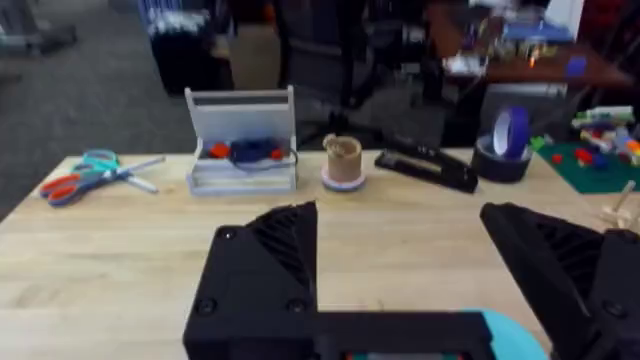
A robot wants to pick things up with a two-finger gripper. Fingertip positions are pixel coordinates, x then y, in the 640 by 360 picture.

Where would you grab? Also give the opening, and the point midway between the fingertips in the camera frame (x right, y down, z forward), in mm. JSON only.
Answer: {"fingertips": [[321, 157], [356, 136]], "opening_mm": 90, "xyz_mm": [38, -62, 610]}

